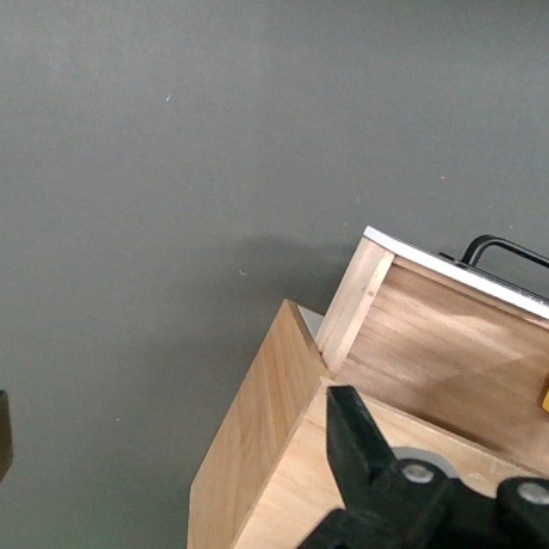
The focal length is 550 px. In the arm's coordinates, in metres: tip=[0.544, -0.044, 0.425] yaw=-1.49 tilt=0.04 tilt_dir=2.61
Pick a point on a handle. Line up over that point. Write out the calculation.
Handle: pixel (476, 247)
Spot straight below the gripper: (206, 226)
Offset right in the picture: about 0.232 m
Offset up in the picture: about -0.003 m
Picture right, in the arm's axes = (cos(yaw), sin(yaw)) = (cos(-1.49), sin(-1.49)) = (0.081, -0.997)
Picture up, in the arm's axes = (-sin(yaw), cos(yaw)) = (0.997, 0.081)
Move = offset right * picture right + offset up * picture up = 0.232 * (0.081, -0.997) + (-0.003) * (0.997, 0.081) = (0.016, -0.232) m
Target = tip + move = (0.544, -0.044) + (0.016, -0.232) = (0.560, -0.276) m
Distance to move = sqrt(0.016^2 + (-0.232)^2) = 0.233 m
Lined up before moving (within 0.02 m)? 0.233 >= 0.02, so no
